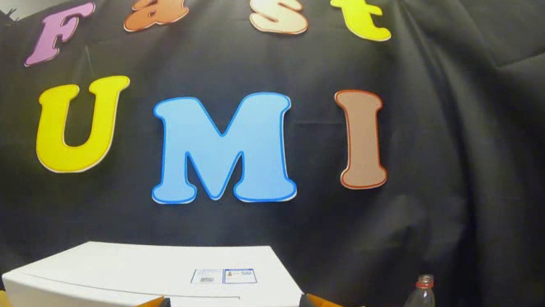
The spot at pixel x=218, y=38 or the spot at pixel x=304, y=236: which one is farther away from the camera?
The spot at pixel x=218, y=38 is farther.
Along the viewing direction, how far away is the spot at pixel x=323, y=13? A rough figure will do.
Roughly 801 millimetres from the viewpoint.
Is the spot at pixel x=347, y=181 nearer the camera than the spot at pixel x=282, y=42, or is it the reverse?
It looks like the spot at pixel x=347, y=181 is nearer.
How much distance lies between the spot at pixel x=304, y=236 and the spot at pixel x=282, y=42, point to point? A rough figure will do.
It comes to 613 millimetres.
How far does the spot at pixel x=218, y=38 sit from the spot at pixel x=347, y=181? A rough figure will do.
Best guess: 577 millimetres.
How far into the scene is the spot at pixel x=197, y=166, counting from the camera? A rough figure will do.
Its depth is about 617 millimetres.
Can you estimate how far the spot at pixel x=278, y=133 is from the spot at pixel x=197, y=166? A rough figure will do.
213 millimetres or so.
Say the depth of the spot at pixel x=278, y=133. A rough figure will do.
It's 655 millimetres away.
